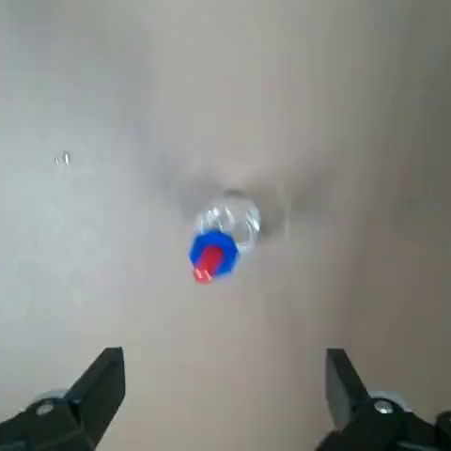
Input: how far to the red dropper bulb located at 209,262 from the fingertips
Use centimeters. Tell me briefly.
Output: Approximately 10.5 cm.
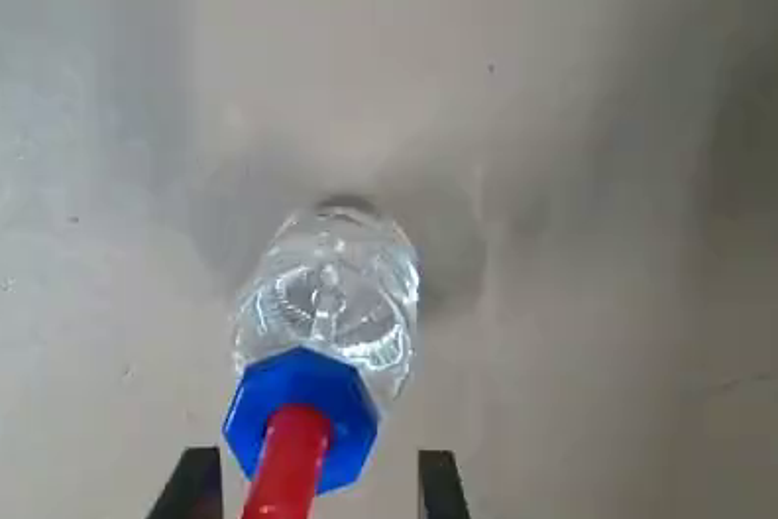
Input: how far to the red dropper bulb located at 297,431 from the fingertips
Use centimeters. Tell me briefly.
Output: Approximately 1.6 cm.
